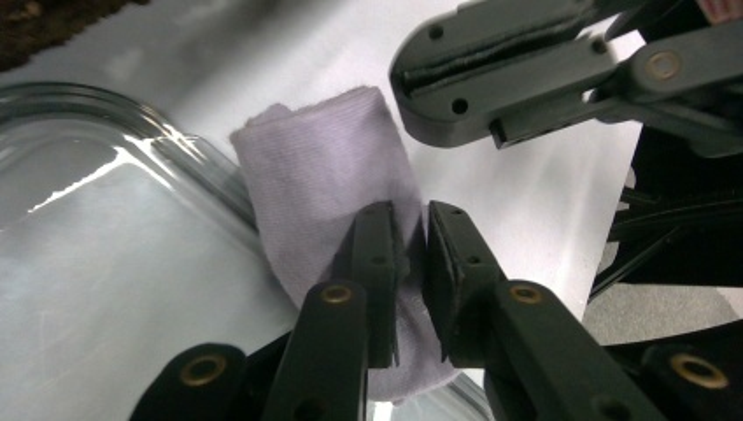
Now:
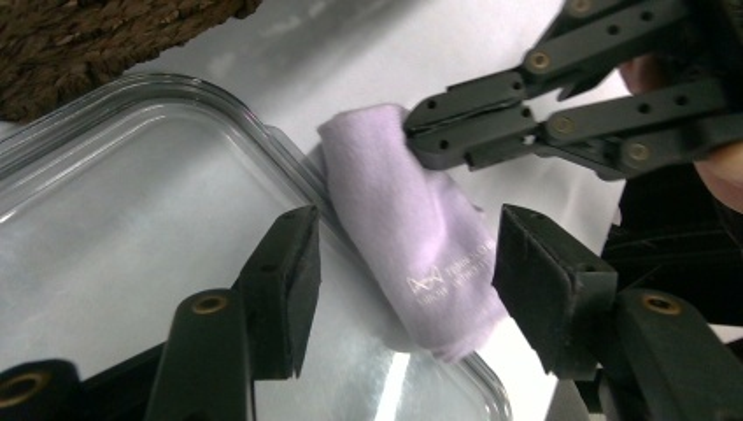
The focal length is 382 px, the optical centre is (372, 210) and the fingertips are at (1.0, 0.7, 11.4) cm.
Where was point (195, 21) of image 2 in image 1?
[65, 14]
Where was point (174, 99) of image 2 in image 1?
[58, 113]
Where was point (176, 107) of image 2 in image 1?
[61, 124]
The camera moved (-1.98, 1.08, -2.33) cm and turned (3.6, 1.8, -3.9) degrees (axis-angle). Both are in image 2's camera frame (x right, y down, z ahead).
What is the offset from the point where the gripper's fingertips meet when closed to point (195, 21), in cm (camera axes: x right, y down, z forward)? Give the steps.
In image 1: (65, 14)
Lens distortion: small
Without the rotation = (65, 14) rotated by (-3.6, -1.8, 3.9) degrees = (68, 19)
Parallax in x = 68 − 195 = -127 px
Pixels from centre = 68 − 372 = -304 px
Depth = (focal length × move right − pixels from centre × move ahead) ÷ parallax = (382 × (-1.98) − (-304) × (-2.33)) ÷ (-127) = (-756.36 − 708.32) ÷ (-127) = -1464.68 ÷ (-127) = 11.5 cm
Right of the camera = (x − centre x) × depth ÷ focal length = (195 − 372) × 11.5 ÷ 382 = -5.3 cm
Down from the camera = (y − centre y) × depth ÷ focal length = (21 − 210) × 11.5 ÷ 382 = -5.7 cm
From the fingertips = (right, down, depth) − fingertips = (-5.3, -5.7, 11.5) − (1.0, 0.7, 11.4) = (-6.3, -6.4, 0.1) cm
If I closed now, would that point be between the fingertips? no
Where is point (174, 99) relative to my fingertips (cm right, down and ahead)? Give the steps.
In image 1: (58, 113)
Lens distortion: small
Without the rotation = (58, 113) rotated by (-3.6, -1.8, 3.9) degrees = (49, 114)
Parallax in x = 49 − 174 = -125 px
Pixels from centre = 49 − 372 = -323 px
Depth = (focal length × move right − pixels from centre × move ahead) ÷ parallax = (382 × (-1.98) − (-323) × (-2.33)) ÷ (-125) = (-756.36 − 752.59) ÷ (-125) = -1508.95 ÷ (-125) = 12.1 cm
Right of the camera = (x − centre x) × depth ÷ focal length = (174 − 372) × 12.1 ÷ 382 = -6.3 cm
Down from the camera = (y − centre y) × depth ÷ focal length = (99 − 210) × 12.1 ÷ 382 = -3.5 cm
From the fingertips = (right, down, depth) − fingertips = (-6.3, -3.5, 12.1) − (1.0, 0.7, 11.4) = (-7.3, -4.2, 0.7) cm
If I closed now, would that point be between the fingertips? no
